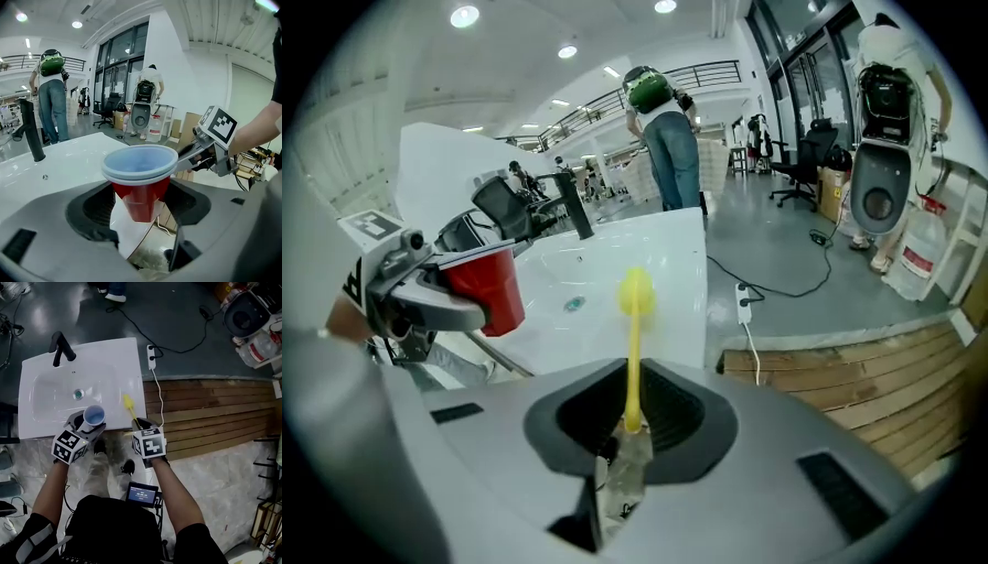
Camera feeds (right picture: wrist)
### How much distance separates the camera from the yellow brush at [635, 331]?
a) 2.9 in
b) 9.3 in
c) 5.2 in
c

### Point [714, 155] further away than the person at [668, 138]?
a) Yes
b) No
a

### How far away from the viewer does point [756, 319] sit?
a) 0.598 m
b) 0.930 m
a

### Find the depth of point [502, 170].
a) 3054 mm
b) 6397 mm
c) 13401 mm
a

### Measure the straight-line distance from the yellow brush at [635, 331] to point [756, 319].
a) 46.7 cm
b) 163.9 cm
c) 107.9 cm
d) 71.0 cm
d

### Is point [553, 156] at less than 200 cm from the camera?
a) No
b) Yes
a

